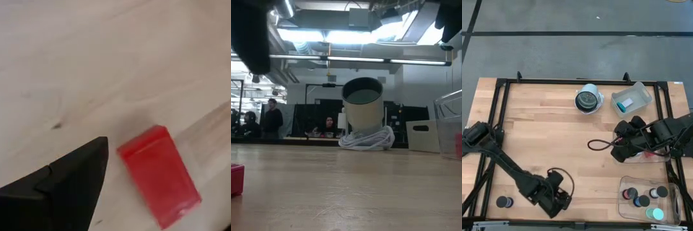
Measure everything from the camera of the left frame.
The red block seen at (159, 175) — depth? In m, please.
0.152 m

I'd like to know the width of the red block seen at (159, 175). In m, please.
0.036 m

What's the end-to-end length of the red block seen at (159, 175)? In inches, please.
2.5 in

